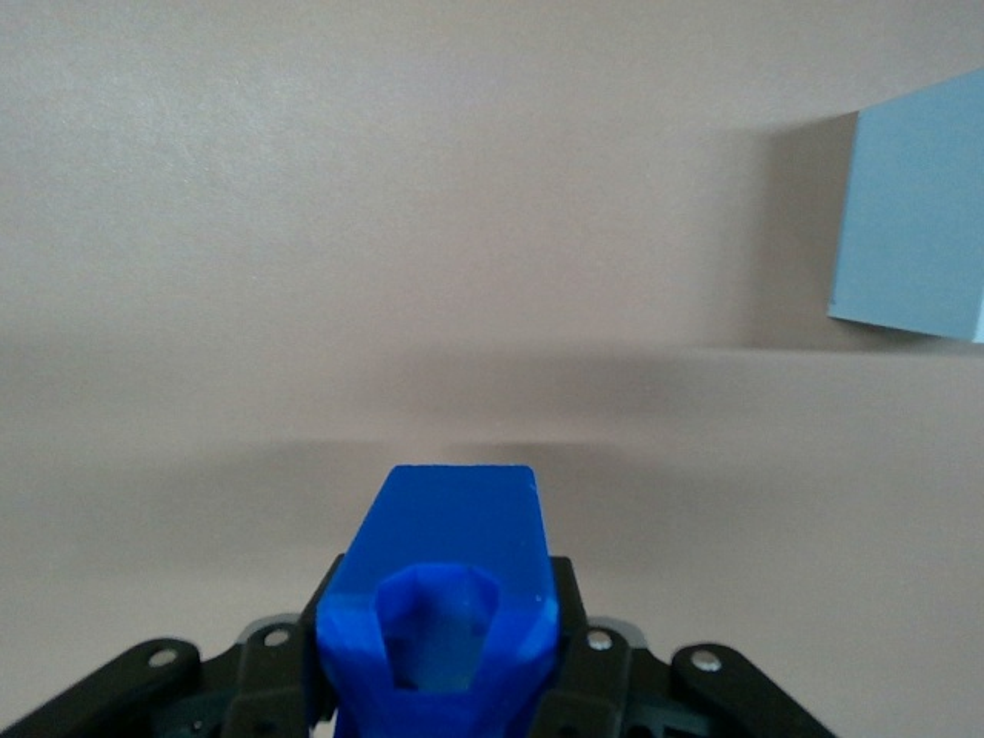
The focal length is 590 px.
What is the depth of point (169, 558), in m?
0.266
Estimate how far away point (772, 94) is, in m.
0.249
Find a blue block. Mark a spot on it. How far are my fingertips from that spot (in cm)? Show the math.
Where the fingertips would meet: at (462, 573), depth ≈ 15.5 cm
Blue block: at (910, 260), depth ≈ 22.2 cm
Ahead = object depth - fingertip depth = 22.2 - 15.5 = 6.7 cm
Right of the fingertips ≈ 16.6 cm
Down from the fingertips ≈ -9.5 cm
Distance = sqrt(ahead^2 + right^2 + down^2) = sqrt(6.7^2 + 16.6^2 + (-9.5)^2) = 20.3 cm
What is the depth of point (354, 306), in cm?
25.2
